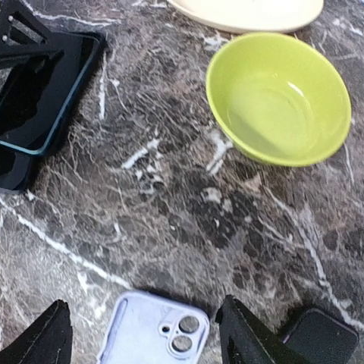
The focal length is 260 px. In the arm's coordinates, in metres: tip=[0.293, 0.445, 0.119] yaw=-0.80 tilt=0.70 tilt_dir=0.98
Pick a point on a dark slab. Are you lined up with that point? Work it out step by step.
Dark slab: at (1, 171)
Where the gripper would land if lowered vertically: (170, 280)
Error right in the image ≈ -0.160 m
Error up in the image ≈ 0.094 m
Image right, in the arm's axes = (cos(yaw), sin(yaw)) = (cos(-0.80), sin(-0.80)) = (0.697, -0.717)
Image up, in the arm's axes = (-sin(yaw), cos(yaw)) = (0.717, 0.697)
Move = error right × image right + error up × image up = -0.160 × (0.697, -0.717) + 0.094 × (0.717, 0.697) = (-0.044, 0.180) m
Goal = tip + move = (0.293, 0.445) + (-0.044, 0.180) = (0.249, 0.625) m
Distance to move = √((-0.044)² + 0.180²) = 0.185 m
Lined up (within 0.02 m)? 0.185 ≥ 0.02, so no
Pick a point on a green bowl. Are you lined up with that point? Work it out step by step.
Green bowl: at (279, 99)
Where the gripper would land if lowered vertically: (170, 280)
Error right in the image ≈ 0.101 m
Error up in the image ≈ 0.144 m
Image right, in the arm's axes = (cos(yaw), sin(yaw)) = (cos(-0.80), sin(-0.80)) = (0.697, -0.717)
Image up, in the arm's axes = (-sin(yaw), cos(yaw)) = (0.717, 0.697)
Move = error right × image right + error up × image up = 0.101 × (0.697, -0.717) + 0.144 × (0.717, 0.697) = (0.174, 0.028) m
Goal = tip + move = (0.293, 0.445) + (0.174, 0.028) = (0.467, 0.473) m
Distance to move = √(0.174² + 0.028²) = 0.176 m
Lined up (within 0.02 m)? 0.176 ≥ 0.02, so no
